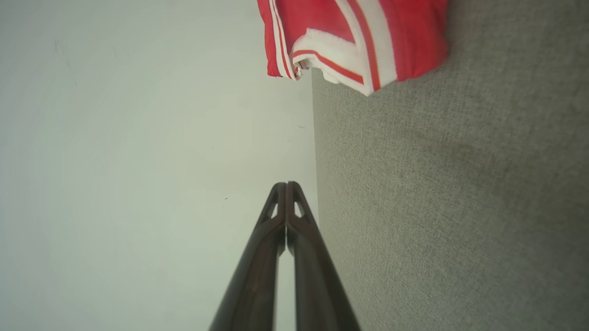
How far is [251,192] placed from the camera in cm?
58.8

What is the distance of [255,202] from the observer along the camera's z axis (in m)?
0.602

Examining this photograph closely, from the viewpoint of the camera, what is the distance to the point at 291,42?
15.2 centimetres

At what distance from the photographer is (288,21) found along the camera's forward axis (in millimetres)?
145

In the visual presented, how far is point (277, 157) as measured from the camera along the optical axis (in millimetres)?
568

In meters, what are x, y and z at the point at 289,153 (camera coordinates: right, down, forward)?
(-0.013, -0.077, 0.568)

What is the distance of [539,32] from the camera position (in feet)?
0.253

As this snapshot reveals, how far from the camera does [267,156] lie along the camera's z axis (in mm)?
564

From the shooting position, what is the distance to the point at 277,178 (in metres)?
0.583

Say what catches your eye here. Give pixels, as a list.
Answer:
- red jersey [354,37]
